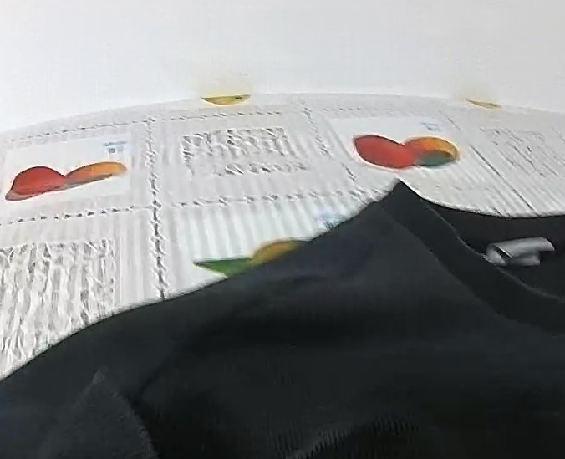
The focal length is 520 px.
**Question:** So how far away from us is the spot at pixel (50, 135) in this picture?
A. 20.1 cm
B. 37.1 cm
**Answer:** B.

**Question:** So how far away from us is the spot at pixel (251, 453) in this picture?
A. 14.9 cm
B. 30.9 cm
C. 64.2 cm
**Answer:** A.

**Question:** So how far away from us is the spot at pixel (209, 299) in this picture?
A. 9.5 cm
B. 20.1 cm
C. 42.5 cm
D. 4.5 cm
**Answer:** B.

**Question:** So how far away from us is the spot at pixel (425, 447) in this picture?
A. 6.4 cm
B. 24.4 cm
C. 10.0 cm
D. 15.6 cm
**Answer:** D.

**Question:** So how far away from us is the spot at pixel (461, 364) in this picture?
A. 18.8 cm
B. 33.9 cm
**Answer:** A.

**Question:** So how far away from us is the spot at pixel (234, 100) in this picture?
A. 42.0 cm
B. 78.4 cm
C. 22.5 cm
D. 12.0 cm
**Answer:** A.

